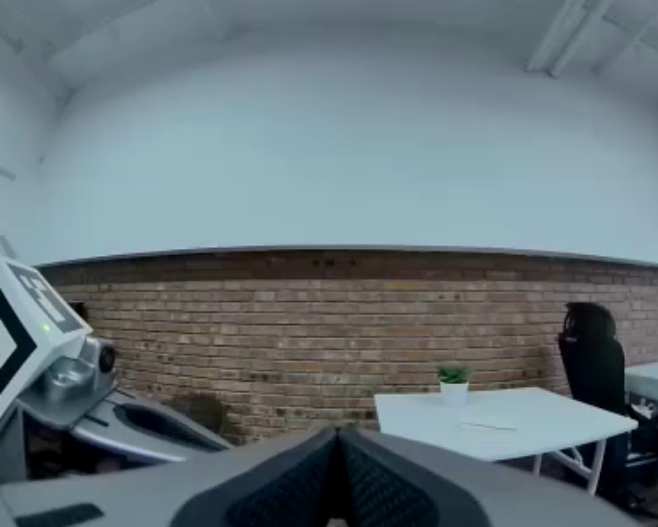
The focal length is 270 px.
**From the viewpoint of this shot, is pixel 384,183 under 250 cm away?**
yes

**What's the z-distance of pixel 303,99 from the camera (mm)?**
Close to 1444 mm.

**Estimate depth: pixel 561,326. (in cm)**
Roughly 118.1 cm from the viewpoint.

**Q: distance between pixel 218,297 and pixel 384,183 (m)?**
Looks like 1.051 m.

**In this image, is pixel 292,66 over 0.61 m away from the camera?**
yes

